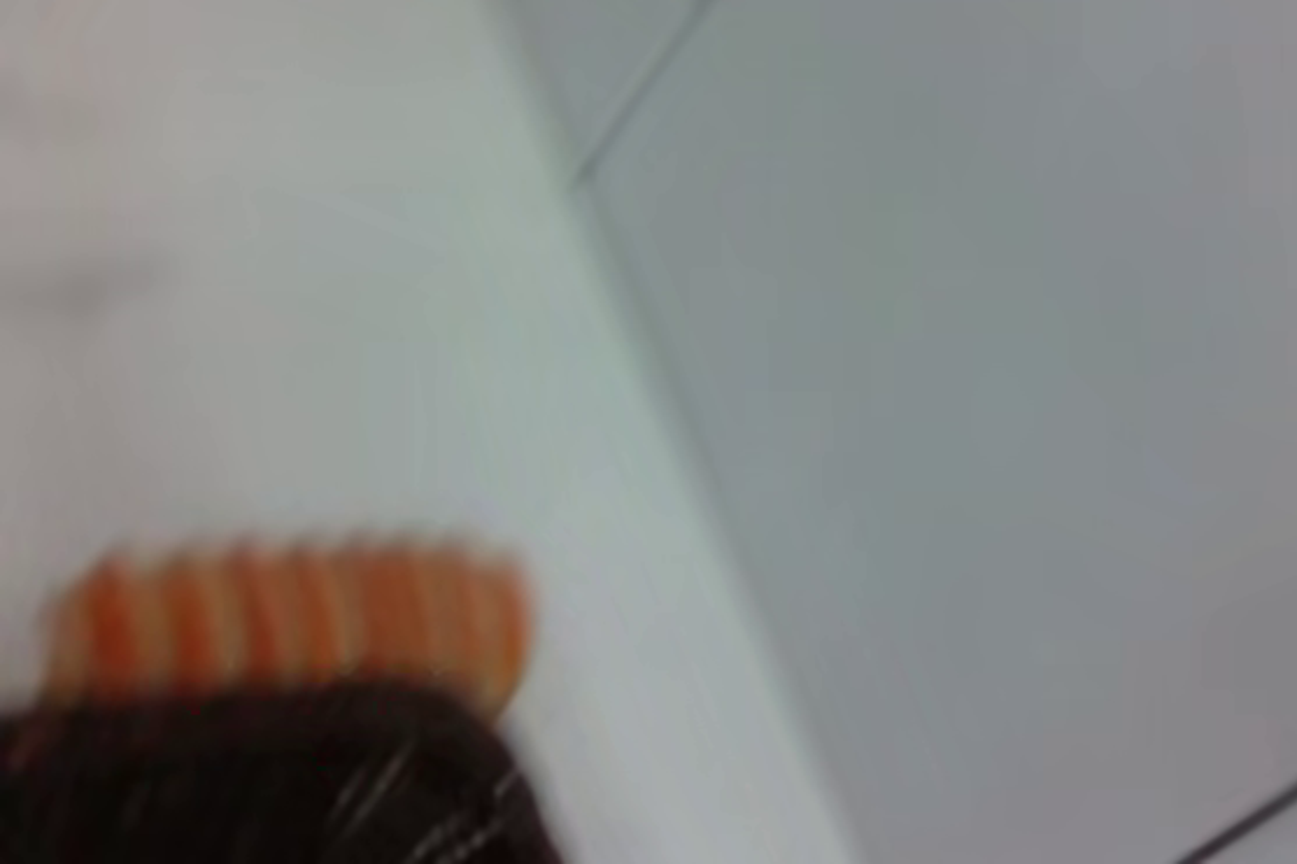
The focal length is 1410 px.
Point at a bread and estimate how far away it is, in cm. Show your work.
Location: (292, 615)
Edge pixels: (50, 612), (529, 632)
Size in the image = √((529 - 50)² + (632 - 612)²) = 479 px
Real size ≈ 14.3 cm
Depth = focal length × real size / size in the image = 1410 × 14.3 / 479 = 42.1 cm
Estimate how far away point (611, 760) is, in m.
0.505
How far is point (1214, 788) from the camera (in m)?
0.414
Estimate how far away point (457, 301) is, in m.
0.622
